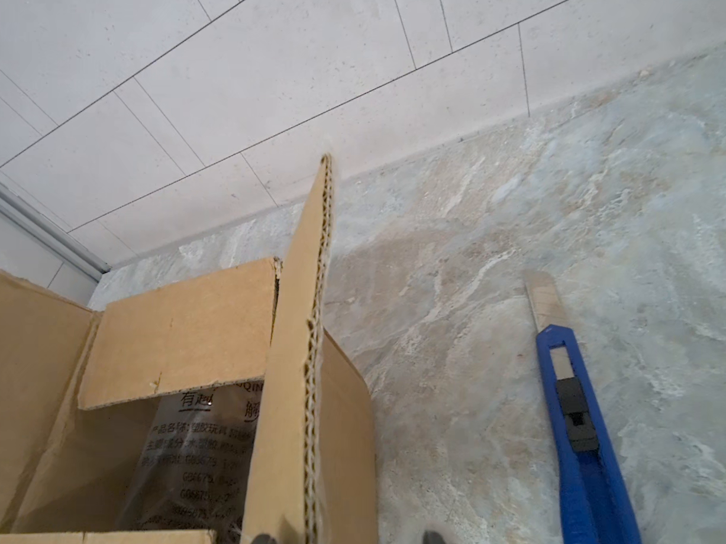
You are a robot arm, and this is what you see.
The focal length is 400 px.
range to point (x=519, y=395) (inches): 10.6
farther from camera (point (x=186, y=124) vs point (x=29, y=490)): point (x=186, y=124)
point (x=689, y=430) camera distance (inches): 8.7
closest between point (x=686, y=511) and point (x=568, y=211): point (x=686, y=511)
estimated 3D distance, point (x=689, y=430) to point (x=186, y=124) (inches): 21.9
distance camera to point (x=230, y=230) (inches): 22.6
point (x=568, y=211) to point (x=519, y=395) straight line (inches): 6.2
